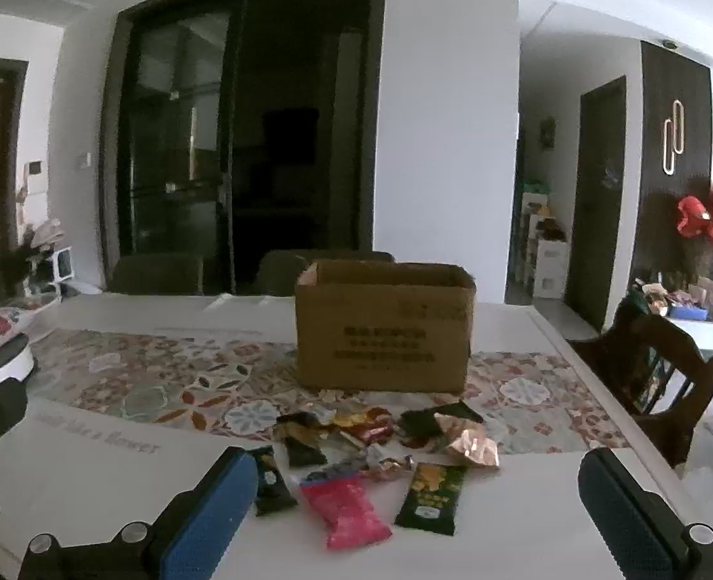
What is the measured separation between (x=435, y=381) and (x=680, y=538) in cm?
46.8

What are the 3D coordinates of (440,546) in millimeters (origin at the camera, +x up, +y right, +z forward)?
(-207, 62, 263)

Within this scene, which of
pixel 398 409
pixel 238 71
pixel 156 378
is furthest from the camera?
pixel 238 71

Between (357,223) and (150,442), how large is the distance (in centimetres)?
143.6

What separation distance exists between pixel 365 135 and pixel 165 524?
5.467ft

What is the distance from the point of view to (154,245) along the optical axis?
1.99 meters

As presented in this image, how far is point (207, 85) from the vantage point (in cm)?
171.9

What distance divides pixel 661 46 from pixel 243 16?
2.69 m

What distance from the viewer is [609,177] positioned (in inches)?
102.43

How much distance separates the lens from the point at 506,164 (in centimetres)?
152.8

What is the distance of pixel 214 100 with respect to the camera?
1736 mm

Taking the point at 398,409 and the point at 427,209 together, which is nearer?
the point at 398,409

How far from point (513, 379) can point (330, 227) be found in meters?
1.44

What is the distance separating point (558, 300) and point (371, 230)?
8.732 feet

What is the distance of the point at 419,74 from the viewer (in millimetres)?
1477

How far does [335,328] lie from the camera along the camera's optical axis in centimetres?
50.0

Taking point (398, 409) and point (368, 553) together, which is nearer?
point (368, 553)

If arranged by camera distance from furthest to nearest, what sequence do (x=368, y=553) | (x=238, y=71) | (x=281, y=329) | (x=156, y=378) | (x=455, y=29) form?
(x=238, y=71)
(x=455, y=29)
(x=281, y=329)
(x=156, y=378)
(x=368, y=553)

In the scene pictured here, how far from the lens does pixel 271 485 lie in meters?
0.33

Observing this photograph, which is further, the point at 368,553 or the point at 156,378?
the point at 156,378

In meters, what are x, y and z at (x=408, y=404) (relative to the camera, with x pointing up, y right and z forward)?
(-0.147, 0.065, 0.488)

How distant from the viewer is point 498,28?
1369 millimetres

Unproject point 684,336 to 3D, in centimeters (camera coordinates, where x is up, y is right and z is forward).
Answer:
(-6.7, 57.6, 51.2)
